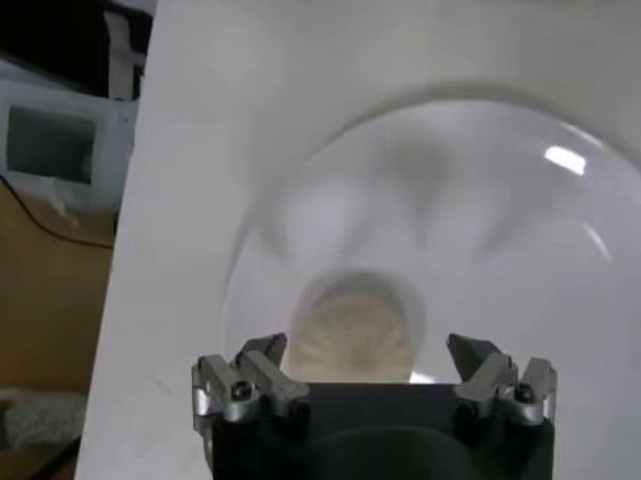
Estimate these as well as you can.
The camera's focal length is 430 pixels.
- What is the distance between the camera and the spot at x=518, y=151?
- 27.0 centimeters, roughly.
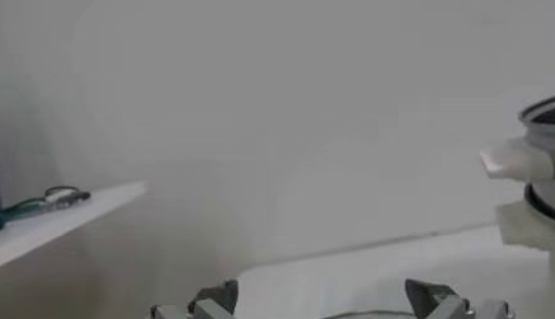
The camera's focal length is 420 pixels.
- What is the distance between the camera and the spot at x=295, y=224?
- 74.8 centimeters, roughly.
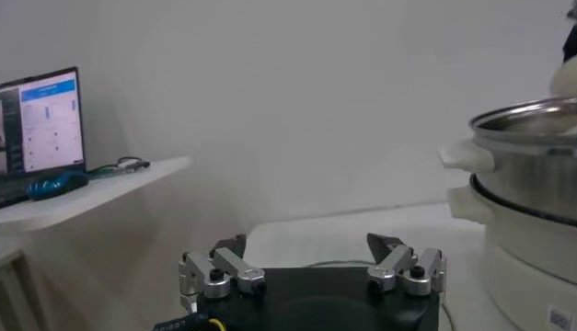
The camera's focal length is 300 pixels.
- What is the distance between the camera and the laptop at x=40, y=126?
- 73.9 centimeters, roughly.
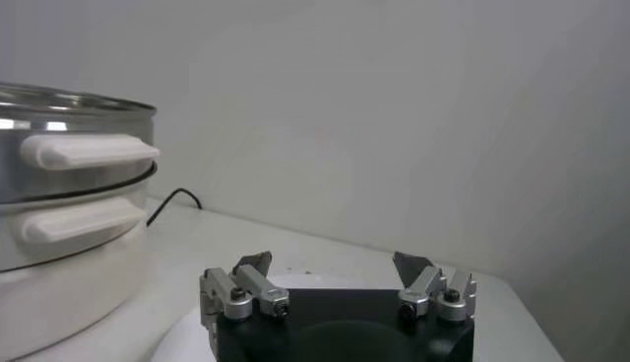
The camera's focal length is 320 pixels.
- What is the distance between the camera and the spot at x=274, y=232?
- 63.8 centimeters, roughly.
